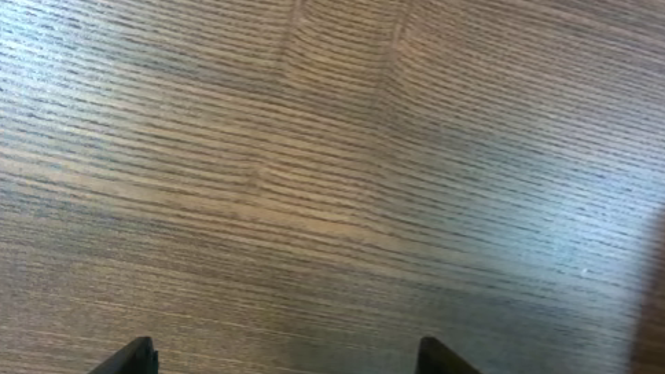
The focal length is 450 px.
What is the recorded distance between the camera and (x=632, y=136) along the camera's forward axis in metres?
0.19

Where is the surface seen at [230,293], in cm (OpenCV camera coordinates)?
(-3.9, 4.0, 16.4)

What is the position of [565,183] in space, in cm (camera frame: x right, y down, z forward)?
(9.2, -0.1, 18.5)

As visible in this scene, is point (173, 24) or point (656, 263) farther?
point (656, 263)

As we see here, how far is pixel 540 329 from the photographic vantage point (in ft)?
0.63

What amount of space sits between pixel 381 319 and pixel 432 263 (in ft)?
0.10

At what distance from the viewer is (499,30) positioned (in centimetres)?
17.0

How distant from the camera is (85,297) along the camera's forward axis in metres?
0.15

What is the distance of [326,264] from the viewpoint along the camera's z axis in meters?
0.17

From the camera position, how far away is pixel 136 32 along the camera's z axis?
144 mm

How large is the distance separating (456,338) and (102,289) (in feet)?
0.46

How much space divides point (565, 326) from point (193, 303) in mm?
155

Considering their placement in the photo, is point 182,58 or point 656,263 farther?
point 656,263

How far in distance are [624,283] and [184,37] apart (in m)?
0.20

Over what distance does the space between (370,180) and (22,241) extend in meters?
0.13

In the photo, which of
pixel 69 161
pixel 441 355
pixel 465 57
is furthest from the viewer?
pixel 465 57

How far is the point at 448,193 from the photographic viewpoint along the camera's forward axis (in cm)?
17.5

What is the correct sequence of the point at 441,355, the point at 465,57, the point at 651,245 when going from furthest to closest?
the point at 651,245
the point at 465,57
the point at 441,355

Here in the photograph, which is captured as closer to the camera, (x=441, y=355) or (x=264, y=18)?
(x=441, y=355)

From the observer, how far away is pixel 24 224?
14.5 centimetres

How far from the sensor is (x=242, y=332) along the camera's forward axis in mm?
167

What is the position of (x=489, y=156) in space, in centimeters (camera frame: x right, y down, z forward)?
(6.0, -1.2, 17.7)

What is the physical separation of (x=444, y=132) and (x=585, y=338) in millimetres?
112
